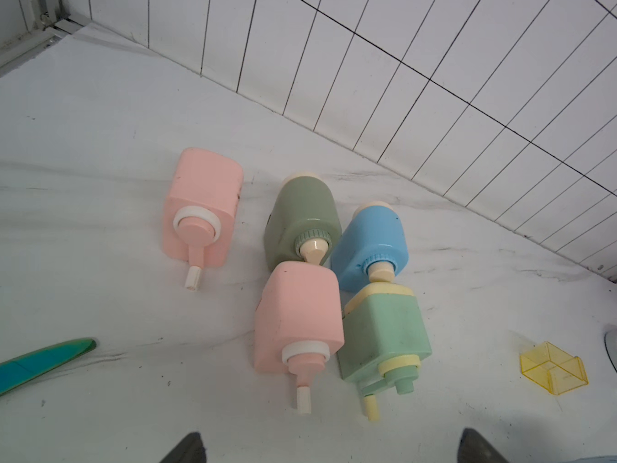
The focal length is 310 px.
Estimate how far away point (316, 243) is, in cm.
27.7
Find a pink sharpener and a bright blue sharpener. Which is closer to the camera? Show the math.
Pink sharpener: pixel (201, 201), depth ≈ 23.5 cm
Bright blue sharpener: pixel (369, 254), depth ≈ 29.9 cm
Compare the depths: 23.5 < 29.9
Closer to the camera: pink sharpener
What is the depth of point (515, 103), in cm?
47.5
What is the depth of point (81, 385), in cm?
20.7
